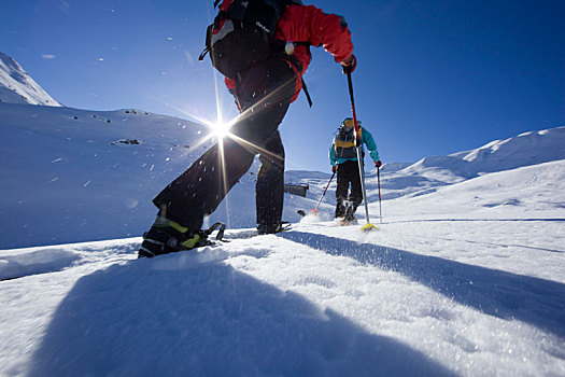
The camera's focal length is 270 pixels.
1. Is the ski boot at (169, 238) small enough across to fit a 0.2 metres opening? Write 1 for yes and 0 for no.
1
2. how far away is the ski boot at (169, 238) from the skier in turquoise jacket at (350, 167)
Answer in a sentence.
Going straight from the skier in turquoise jacket at (350, 167) to the ski boot at (169, 238) covers 2.98 metres.
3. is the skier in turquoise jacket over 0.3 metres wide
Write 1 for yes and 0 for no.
1
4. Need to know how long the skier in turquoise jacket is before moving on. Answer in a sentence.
Tip to tip, the skier in turquoise jacket measures about 1.42 metres.
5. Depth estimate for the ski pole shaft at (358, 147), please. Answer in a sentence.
Along the camera's viewing axis, the ski pole shaft at (358, 147) is 2.22 metres out.
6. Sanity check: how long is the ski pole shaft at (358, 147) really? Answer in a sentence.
At full length, the ski pole shaft at (358, 147) measures close to 1.22 metres.
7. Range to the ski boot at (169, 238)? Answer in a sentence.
The distance between the lens and the ski boot at (169, 238) is 1.10 metres.
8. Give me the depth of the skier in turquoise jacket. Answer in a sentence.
The depth of the skier in turquoise jacket is 3.69 metres.
